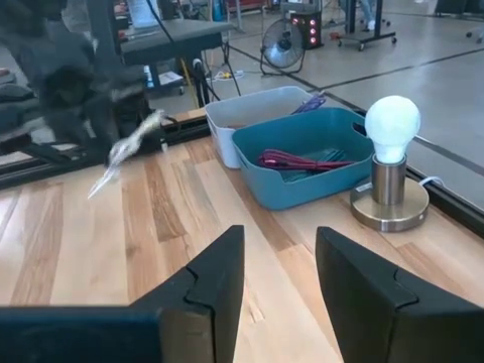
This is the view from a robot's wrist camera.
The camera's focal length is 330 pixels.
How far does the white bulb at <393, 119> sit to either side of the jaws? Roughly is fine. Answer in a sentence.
The sideways correction needed to align the end effector with the white bulb at <393, 119> is 14 centimeters to the right.
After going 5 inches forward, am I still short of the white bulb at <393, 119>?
yes
